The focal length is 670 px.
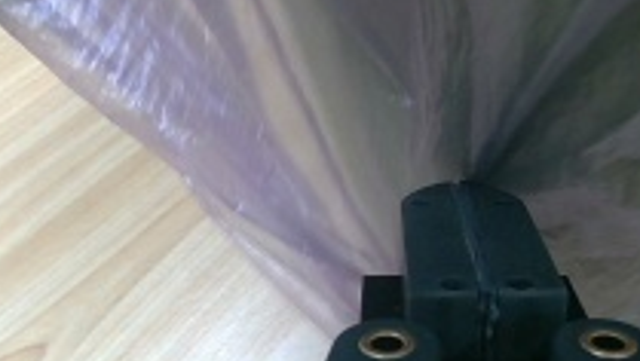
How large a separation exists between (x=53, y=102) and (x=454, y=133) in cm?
21.7

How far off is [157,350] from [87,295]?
0.114 feet

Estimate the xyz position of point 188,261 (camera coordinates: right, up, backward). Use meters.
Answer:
(-0.041, -0.026, -0.218)

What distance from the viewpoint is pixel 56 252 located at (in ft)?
0.762

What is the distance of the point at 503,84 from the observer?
0.108 meters

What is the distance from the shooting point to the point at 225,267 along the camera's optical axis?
0.700ft

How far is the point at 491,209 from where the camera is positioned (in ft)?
0.329

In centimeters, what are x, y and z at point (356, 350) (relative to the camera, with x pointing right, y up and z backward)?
(0.4, -1.9, -7.2)

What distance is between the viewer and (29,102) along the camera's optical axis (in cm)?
29.0

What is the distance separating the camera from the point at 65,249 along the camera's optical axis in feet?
0.761

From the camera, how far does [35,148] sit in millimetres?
270

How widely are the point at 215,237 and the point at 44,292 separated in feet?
0.185

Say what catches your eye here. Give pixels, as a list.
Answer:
- thin lilac bin liner (613, 35)

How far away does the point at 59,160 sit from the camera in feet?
0.862
